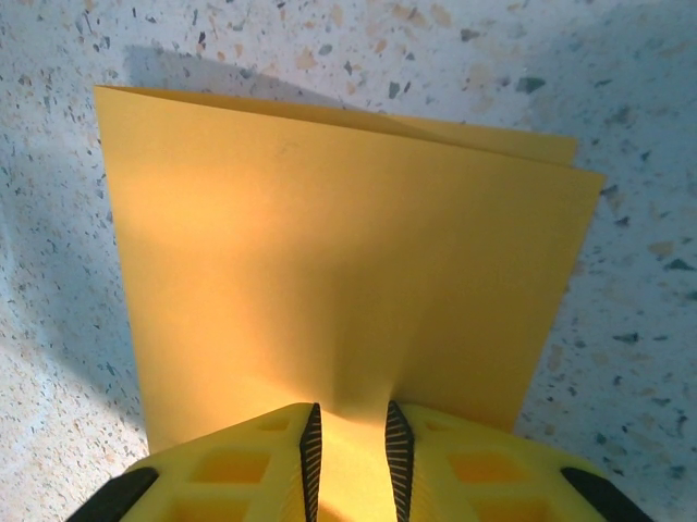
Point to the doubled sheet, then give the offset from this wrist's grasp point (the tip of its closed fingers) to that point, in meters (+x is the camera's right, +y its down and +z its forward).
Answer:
(328, 249), offset (-0.006, -0.038, -0.009)

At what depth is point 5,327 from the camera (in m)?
0.180

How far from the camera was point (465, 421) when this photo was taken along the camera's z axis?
78 millimetres

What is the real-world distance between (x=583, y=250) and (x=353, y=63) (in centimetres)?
4.9

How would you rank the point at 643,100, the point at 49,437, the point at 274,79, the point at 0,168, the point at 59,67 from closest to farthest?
the point at 643,100 < the point at 274,79 < the point at 59,67 < the point at 0,168 < the point at 49,437

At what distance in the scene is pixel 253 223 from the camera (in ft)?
0.295

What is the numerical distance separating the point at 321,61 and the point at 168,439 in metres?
0.125

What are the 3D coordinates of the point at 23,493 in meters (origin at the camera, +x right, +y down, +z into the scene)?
(-0.184, 0.128, 0.238)

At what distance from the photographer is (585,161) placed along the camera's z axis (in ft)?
0.201

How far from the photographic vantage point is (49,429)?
0.627ft

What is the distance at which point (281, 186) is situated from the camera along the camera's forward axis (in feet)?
0.274

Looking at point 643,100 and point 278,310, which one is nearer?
point 643,100

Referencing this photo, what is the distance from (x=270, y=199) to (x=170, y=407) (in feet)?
0.272

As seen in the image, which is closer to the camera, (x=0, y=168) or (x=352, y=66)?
(x=352, y=66)

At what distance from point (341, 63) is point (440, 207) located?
1.21 inches

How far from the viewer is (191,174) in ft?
0.305

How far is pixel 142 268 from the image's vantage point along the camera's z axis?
0.113m

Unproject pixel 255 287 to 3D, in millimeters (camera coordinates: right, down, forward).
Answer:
(-21, 5, 96)
